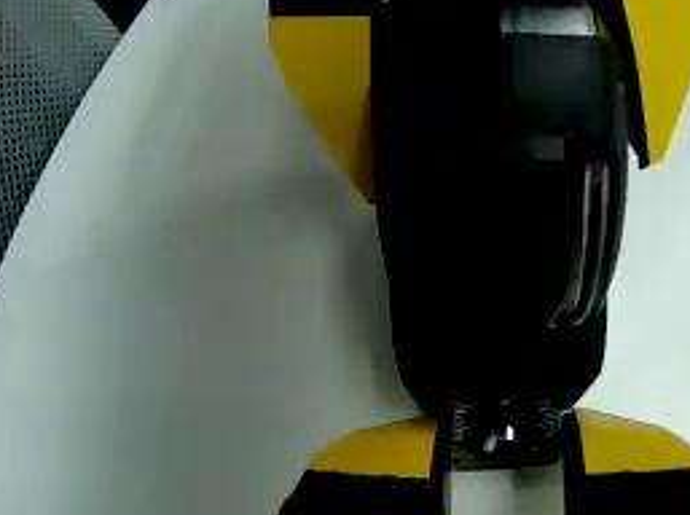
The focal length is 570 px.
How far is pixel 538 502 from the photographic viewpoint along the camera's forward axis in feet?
0.388

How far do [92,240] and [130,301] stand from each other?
33mm

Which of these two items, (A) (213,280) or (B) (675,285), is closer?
(B) (675,285)

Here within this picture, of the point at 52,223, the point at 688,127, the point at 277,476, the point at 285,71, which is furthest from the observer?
the point at 52,223

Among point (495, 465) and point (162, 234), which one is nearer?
point (495, 465)

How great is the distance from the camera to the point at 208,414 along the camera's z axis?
148 mm

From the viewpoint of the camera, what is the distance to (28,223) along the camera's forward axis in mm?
201

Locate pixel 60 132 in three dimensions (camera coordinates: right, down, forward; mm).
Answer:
(-145, -52, 253)

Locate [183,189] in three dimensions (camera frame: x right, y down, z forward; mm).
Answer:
(-57, -21, 193)

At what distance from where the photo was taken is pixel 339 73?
4.27 inches

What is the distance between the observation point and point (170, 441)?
0.478ft

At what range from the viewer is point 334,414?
142mm

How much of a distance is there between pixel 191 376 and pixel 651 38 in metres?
0.142

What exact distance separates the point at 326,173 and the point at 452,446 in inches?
3.94

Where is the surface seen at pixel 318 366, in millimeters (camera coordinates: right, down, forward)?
(-8, 29, 149)

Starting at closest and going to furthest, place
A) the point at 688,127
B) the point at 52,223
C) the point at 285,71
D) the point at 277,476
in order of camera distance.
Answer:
the point at 285,71
the point at 277,476
the point at 688,127
the point at 52,223

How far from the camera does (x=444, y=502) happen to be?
0.090 meters

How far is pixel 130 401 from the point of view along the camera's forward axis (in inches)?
6.06

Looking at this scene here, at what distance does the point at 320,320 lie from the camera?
15.6 cm

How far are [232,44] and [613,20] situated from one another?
0.183 meters

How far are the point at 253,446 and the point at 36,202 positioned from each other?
0.136m

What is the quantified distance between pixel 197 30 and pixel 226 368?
167 mm
